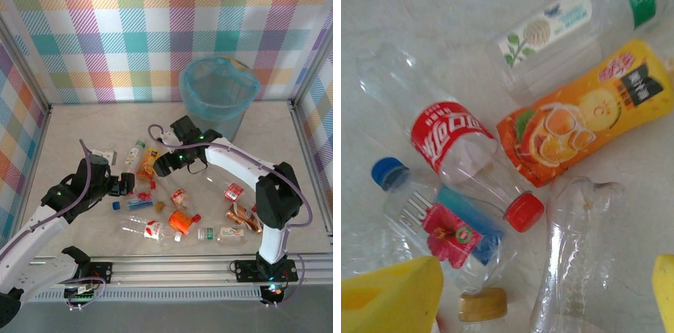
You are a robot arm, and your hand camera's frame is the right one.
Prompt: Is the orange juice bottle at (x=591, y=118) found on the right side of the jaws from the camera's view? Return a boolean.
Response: true

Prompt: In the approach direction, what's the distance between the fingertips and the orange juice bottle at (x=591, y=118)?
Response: roughly 4.6 inches

